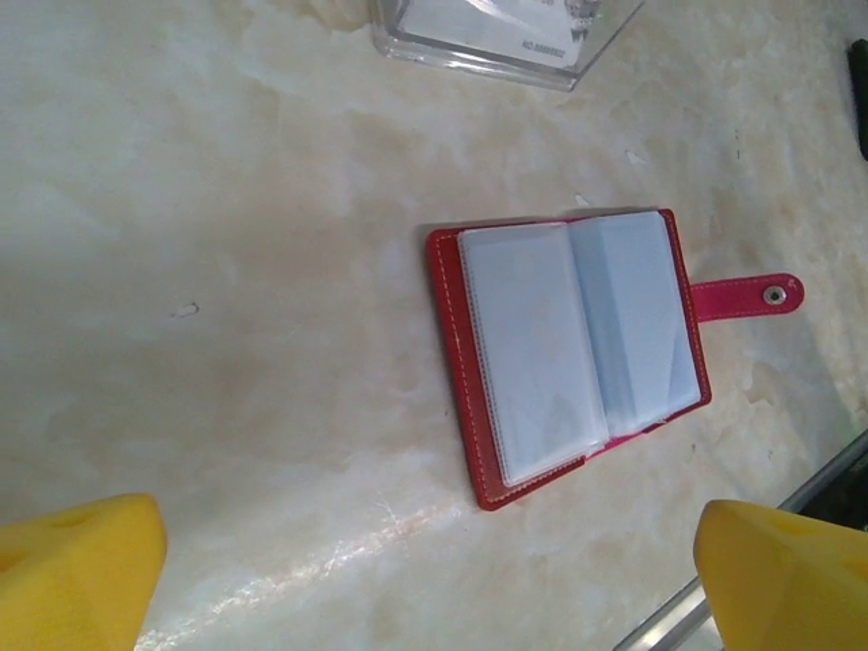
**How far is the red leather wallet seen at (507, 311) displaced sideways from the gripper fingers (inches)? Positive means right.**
1.2

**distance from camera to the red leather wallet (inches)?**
7.9

